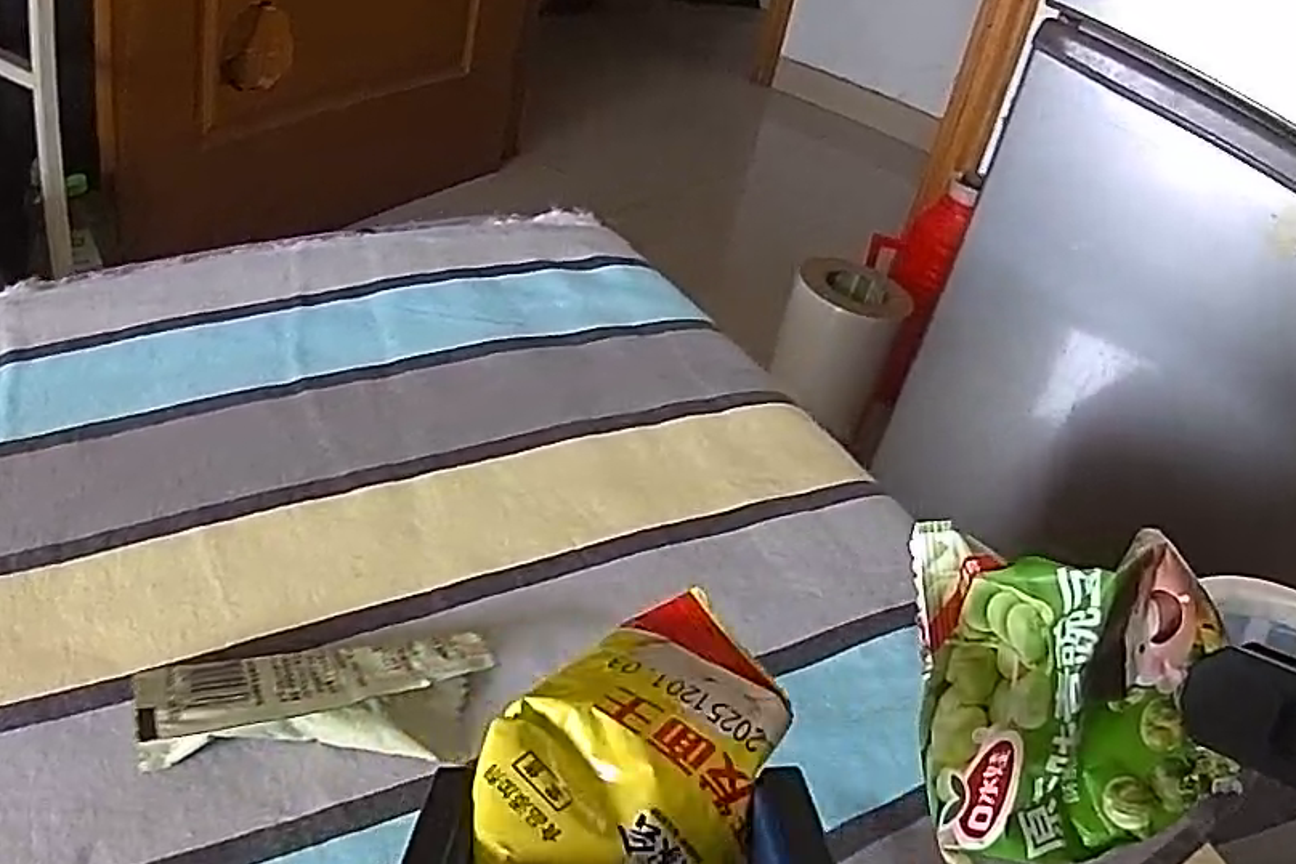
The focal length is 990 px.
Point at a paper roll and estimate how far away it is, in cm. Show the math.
Location: (844, 311)
Edges: (784, 319), (881, 365)
Span in the image = sqrt((881 - 784)**2 + (365 - 319)**2) = 107 px
Actual span ~ 11.4 cm
Distance from the camera = focal length * actual span / span in the image = 990 * 11.4 / 107 = 105.5 cm
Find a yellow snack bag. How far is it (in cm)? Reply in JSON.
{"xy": [613, 781], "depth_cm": 10.8}
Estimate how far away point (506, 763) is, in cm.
10.7
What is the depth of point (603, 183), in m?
1.70
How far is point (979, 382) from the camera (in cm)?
79.0
